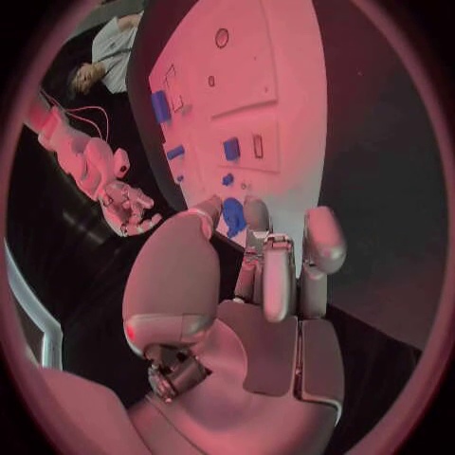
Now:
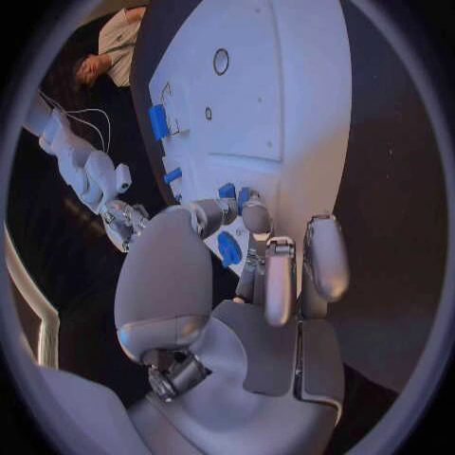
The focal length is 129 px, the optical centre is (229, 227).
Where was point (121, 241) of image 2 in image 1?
[119, 224]
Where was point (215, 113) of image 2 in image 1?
[218, 79]
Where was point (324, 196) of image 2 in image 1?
[317, 121]
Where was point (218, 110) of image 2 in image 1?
[221, 76]
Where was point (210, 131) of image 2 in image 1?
[213, 95]
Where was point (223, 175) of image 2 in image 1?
[226, 133]
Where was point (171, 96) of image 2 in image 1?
[174, 76]
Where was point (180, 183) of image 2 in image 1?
[181, 163]
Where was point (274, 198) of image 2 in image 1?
[275, 136]
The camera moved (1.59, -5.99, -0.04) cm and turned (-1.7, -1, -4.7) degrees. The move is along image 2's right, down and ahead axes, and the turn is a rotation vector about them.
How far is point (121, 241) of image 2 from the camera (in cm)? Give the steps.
Same point in image 1: (119, 224)
Lens distortion: too large to triangulate
Depth by eye ≈ 24.1 cm
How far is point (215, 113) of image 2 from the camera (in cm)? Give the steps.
Same point in image 1: (218, 79)
Lens distortion: too large to triangulate
Depth by eye ≈ 12.2 cm
